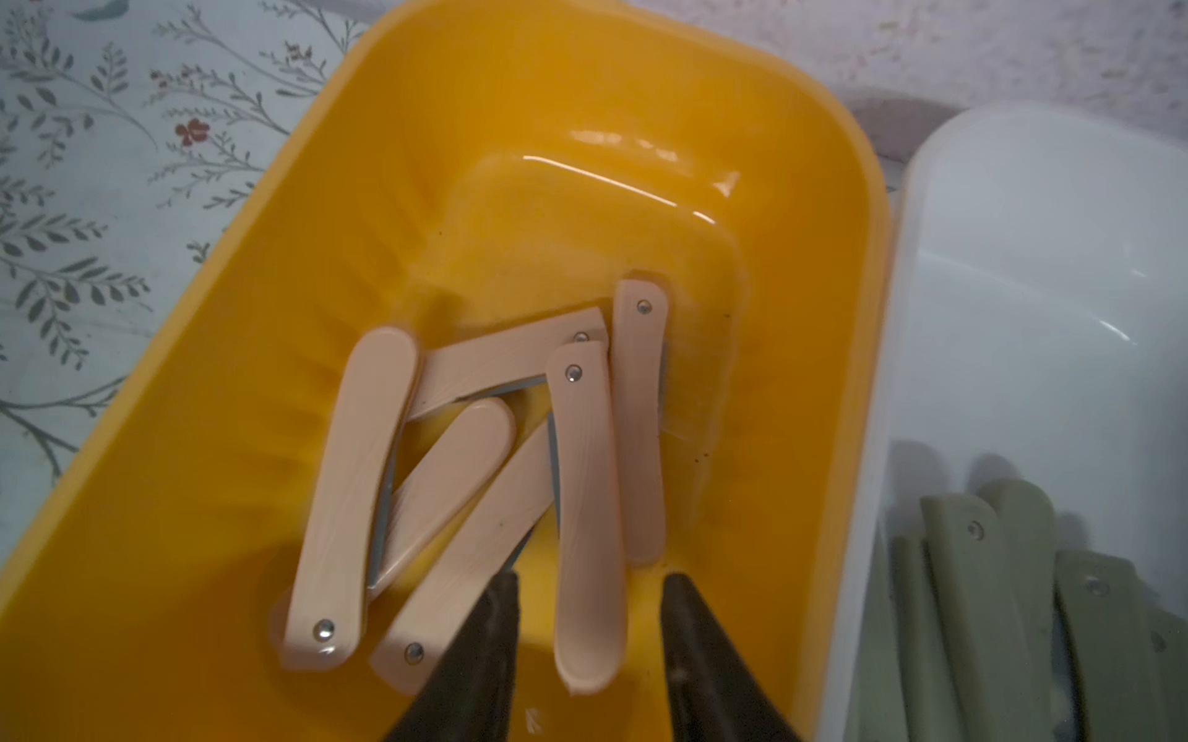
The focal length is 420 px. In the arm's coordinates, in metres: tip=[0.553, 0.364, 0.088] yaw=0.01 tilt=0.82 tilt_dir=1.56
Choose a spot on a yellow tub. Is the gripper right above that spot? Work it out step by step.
Yellow tub: pixel (529, 150)
Spot straight below the gripper: (589, 585)
Gap right in the picture: about -0.027 m
Gap up in the picture: about 0.164 m
Picture right, in the arm's axes = (cos(yaw), sin(yaw)) = (cos(0.01), sin(0.01)) = (1.000, 0.010)
Picture up, in the arm's axes = (-sin(yaw), cos(yaw)) = (-0.010, 1.000)
Move = gap right * picture right + gap up * picture up = -0.027 * (1.000, 0.010) + 0.164 * (-0.010, 1.000) = (-0.029, 0.164) m
New position = tip + move = (0.553, 0.364) + (-0.029, 0.164) = (0.524, 0.528) m
Length of the move = sqrt((-0.029)^2 + 0.164^2) = 0.167 m
Lined up (within 0.02 m)? 0.167 >= 0.02, so no
